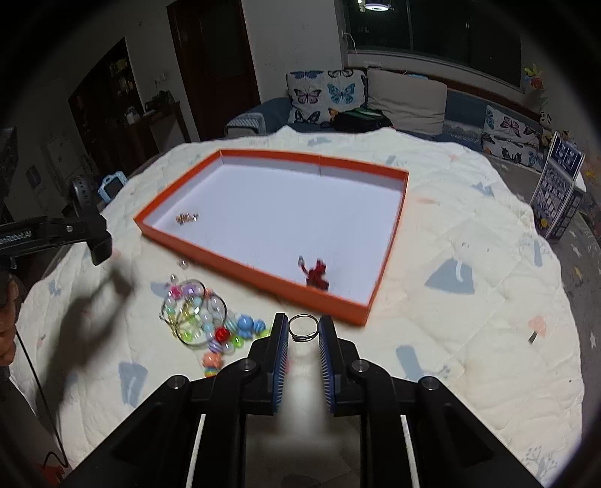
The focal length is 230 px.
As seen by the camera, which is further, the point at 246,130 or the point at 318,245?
the point at 246,130

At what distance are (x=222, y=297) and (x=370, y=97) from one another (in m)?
1.83

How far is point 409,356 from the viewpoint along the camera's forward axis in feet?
0.43

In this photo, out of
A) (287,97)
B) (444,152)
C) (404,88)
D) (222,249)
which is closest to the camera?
(222,249)

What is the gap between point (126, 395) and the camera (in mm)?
125

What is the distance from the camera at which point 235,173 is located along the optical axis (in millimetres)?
331

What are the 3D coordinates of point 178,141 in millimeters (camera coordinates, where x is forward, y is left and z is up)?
(2324, 1558, 1494)

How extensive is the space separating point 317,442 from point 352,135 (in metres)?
0.46

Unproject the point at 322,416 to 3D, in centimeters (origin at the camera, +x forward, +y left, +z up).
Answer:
(11.6, -1.2, -9.5)

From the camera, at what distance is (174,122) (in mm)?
2106

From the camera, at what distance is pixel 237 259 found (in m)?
0.21

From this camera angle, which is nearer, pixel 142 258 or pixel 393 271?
pixel 393 271

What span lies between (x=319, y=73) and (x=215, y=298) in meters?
1.85

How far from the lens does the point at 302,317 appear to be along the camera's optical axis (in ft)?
0.55

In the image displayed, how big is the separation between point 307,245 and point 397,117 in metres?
1.67

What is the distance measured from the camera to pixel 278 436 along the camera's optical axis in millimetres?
109

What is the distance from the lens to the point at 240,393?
0.06 meters
